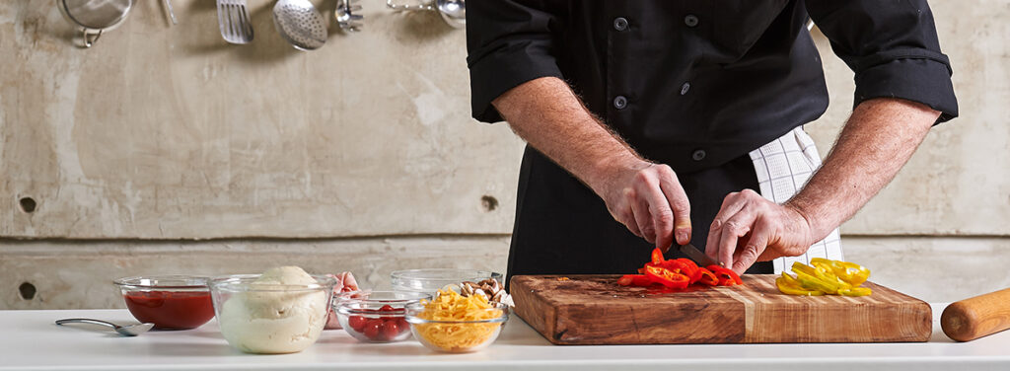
<question>What's the camera's distance to the metal spoon near (115, 327)? Measure in m. Round it.</question>
<answer>2.1</answer>
